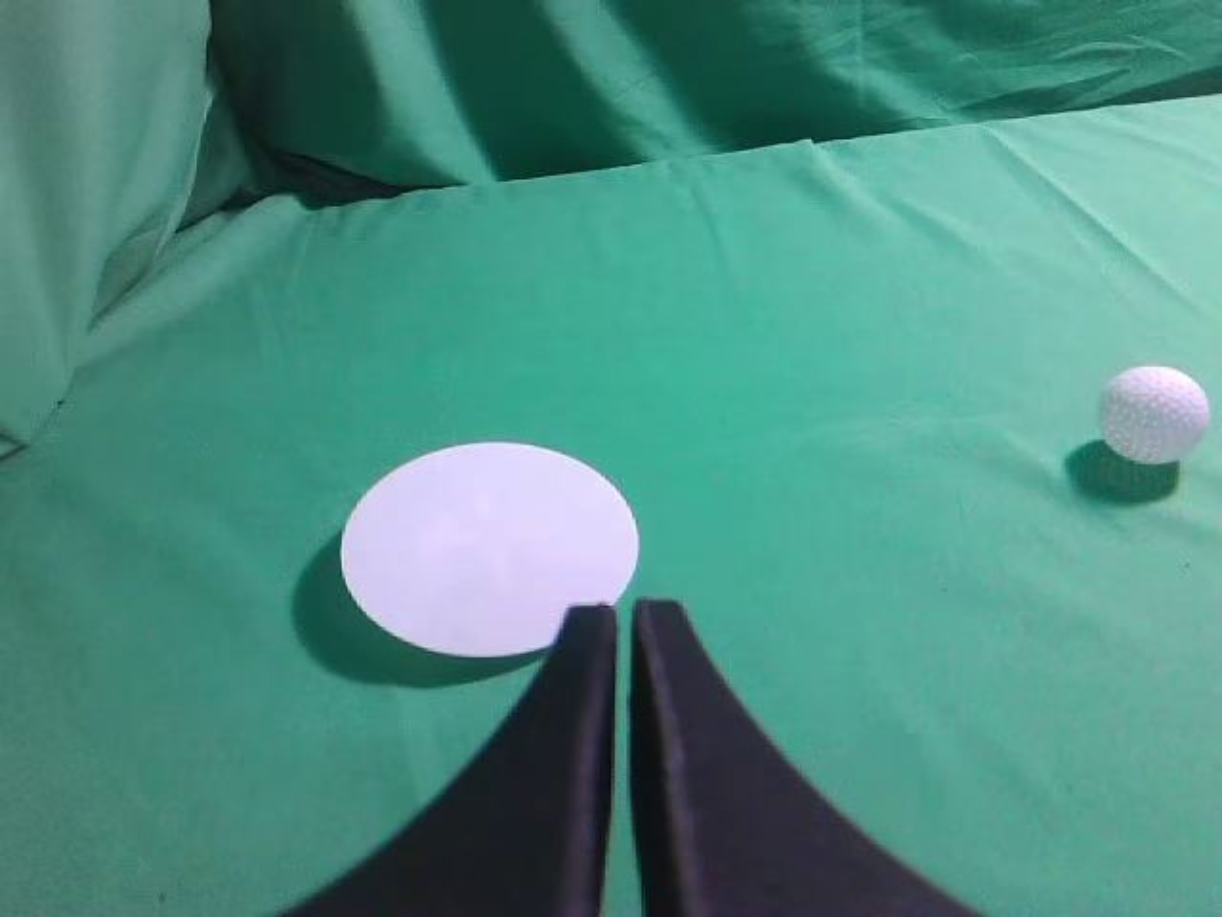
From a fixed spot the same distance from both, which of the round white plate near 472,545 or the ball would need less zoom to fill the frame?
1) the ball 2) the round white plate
2) the round white plate
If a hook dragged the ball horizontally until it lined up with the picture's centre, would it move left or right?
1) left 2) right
1) left
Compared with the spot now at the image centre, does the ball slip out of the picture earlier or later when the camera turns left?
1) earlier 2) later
1) earlier
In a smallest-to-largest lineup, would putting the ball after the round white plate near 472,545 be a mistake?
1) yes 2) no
1) yes
